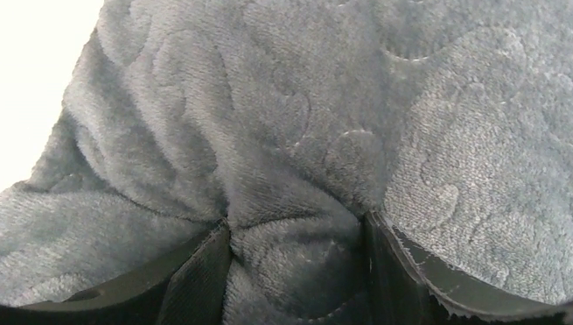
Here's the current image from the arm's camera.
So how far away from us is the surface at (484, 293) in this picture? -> 6.8 centimetres.
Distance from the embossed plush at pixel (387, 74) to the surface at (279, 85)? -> 4.1 centimetres.
